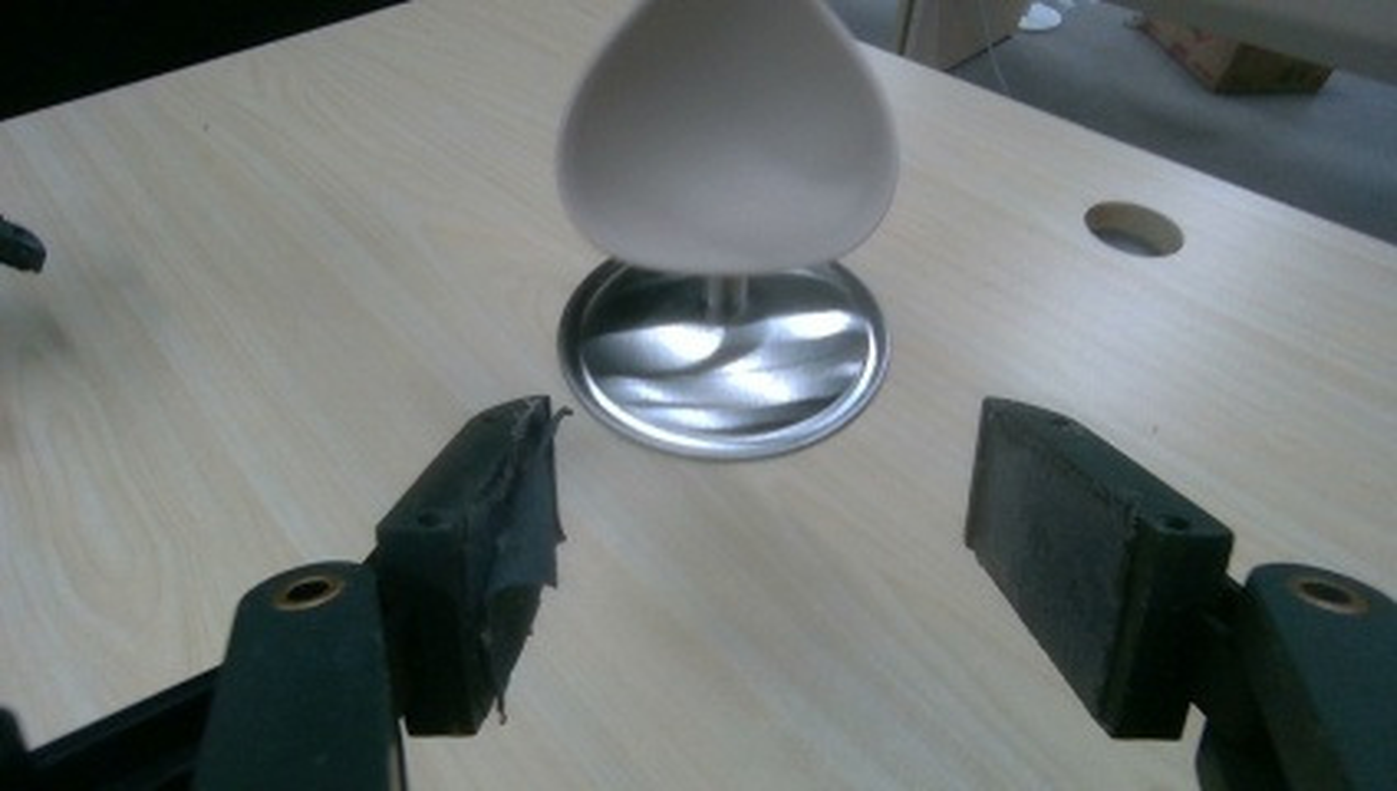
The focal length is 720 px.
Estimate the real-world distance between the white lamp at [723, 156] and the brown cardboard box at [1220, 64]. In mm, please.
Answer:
2287
